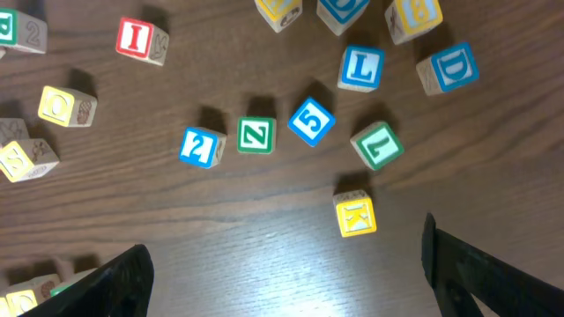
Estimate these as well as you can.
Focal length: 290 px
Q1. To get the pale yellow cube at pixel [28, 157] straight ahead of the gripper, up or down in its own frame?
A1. In gripper coordinates, the vertical direction toward the pale yellow cube at pixel [28, 157] is down.

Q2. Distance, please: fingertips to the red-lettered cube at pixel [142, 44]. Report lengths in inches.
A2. 9.0 inches away.

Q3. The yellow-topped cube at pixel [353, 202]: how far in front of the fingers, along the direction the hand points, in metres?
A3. Around 0.134 metres to go.

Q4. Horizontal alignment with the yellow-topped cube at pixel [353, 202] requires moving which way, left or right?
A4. Hmm, right.

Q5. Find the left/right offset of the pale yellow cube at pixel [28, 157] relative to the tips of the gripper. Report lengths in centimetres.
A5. For the pale yellow cube at pixel [28, 157]: 23.3 centimetres to the left.

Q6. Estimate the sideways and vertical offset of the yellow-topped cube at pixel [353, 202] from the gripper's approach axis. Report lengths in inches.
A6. The alignment correction needed for the yellow-topped cube at pixel [353, 202] in the end effector's frame is 2.5 inches to the right and 2.5 inches down.

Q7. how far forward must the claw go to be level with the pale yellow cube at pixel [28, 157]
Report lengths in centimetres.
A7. About 16.4 centimetres, forward only.

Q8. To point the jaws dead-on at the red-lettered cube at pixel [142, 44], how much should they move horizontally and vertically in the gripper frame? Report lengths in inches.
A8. To line the gripper up with the red-lettered cube at pixel [142, 44] in its own frame, it should move 4.6 inches to the left and 2.3 inches up.

